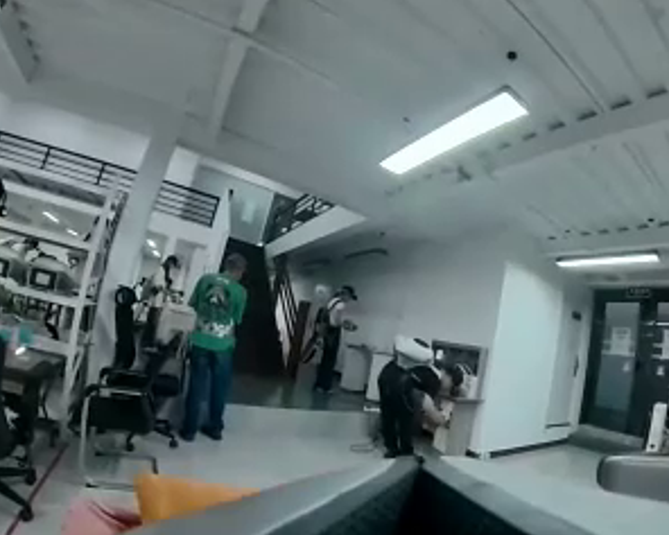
* **the pillow seen at <188, 497> depth from viewpoint:** 0.4 m
* **the spot at <394, 186> distance from lens:** 3.7 m
* **excess range of the spot at <213, 425> relative to the spot at <376, 5>:** 1.4 m
* **camera-to-spot at <326, 80> distance:** 2.1 m
* **depth reading for the spot at <604, 299>:** 4.5 m
* **the spot at <175, 391> depth estimate:** 2.7 m
* **the spot at <586, 362> depth value:** 4.4 m
